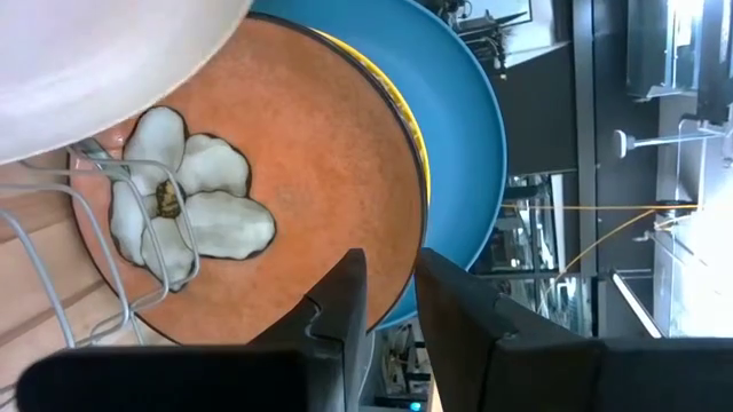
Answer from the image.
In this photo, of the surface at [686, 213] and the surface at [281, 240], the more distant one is the surface at [686, 213].
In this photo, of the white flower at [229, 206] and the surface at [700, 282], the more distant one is the surface at [700, 282].
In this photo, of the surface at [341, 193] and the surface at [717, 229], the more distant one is the surface at [717, 229].
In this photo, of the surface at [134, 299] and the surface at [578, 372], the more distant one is the surface at [134, 299].
